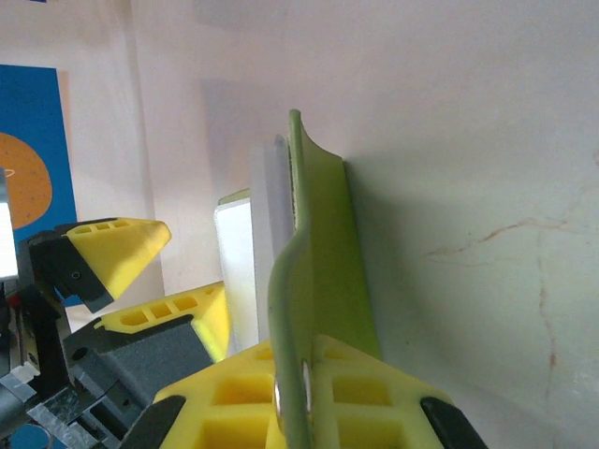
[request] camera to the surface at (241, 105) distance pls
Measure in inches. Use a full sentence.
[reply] Measured from the camera, the surface at (241, 105) is 9.8 inches away.
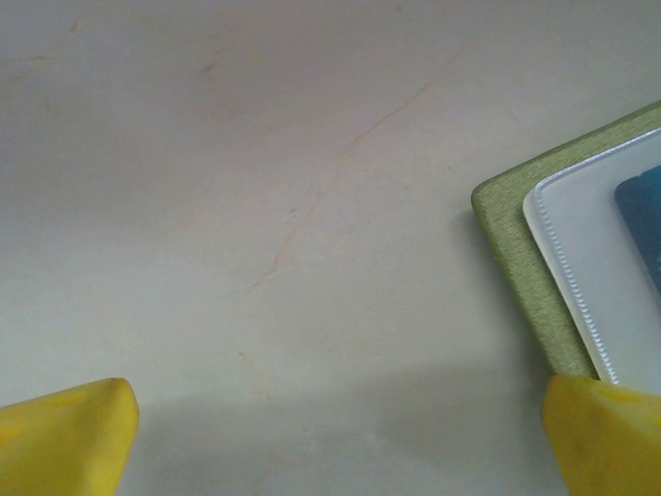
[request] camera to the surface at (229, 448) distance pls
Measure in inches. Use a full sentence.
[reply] Measured from the camera, the surface at (229, 448) is 4.5 inches away.
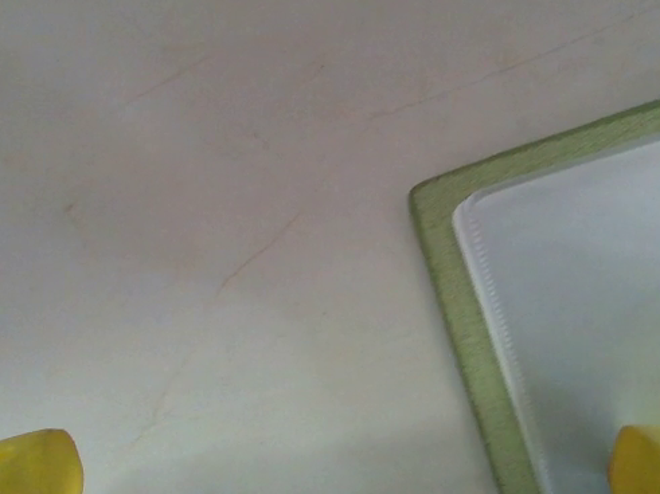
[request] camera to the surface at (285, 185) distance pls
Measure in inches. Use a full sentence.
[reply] Measured from the camera, the surface at (285, 185) is 4.6 inches away.
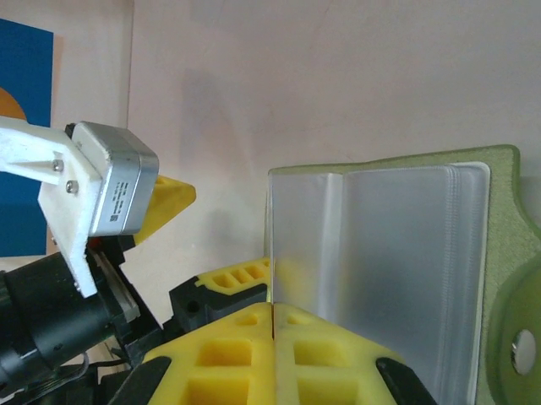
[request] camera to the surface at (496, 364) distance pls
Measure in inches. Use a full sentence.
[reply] Measured from the camera, the surface at (496, 364) is 4.6 inches away.
